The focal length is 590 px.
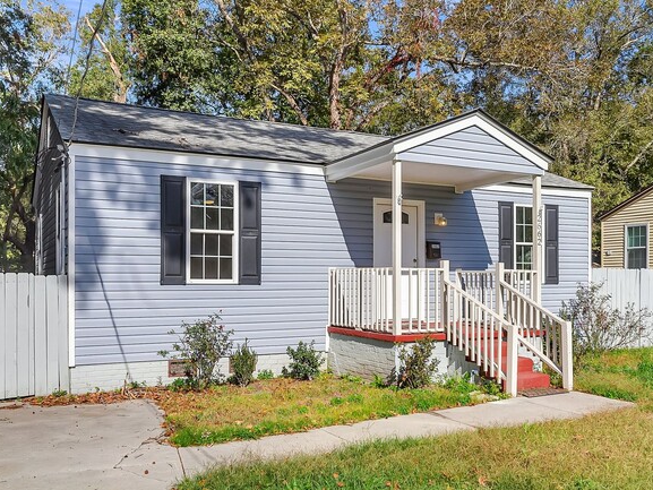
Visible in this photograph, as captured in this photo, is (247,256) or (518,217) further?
(518,217)

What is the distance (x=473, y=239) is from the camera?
1091cm

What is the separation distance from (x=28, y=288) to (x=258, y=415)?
351cm

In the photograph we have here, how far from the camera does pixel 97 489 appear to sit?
4.29m

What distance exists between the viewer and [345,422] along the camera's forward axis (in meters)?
6.27

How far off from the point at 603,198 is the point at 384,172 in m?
17.4

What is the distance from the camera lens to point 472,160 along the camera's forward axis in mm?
8526

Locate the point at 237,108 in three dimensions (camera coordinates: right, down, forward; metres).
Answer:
(-3.31, -5.08, 21.87)

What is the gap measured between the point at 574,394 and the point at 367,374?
2765 millimetres

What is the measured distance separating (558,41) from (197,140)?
16733mm

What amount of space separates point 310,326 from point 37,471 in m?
5.07

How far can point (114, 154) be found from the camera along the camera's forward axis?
8.02m

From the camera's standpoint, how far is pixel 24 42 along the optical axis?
64.1 ft

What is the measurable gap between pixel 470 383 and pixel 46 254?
7694 millimetres

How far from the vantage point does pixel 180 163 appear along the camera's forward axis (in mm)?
8443

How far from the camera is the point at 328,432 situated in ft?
19.3

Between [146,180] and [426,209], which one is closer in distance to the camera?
[146,180]

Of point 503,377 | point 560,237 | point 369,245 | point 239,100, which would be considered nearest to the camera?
point 503,377

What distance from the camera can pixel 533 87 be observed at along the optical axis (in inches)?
881

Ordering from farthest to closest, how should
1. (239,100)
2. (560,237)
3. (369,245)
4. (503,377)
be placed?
(239,100), (560,237), (369,245), (503,377)

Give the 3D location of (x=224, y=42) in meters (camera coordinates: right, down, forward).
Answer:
(-3.68, -7.31, 21.29)

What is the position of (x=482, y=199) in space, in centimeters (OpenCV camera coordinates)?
(290, -84, 1098)
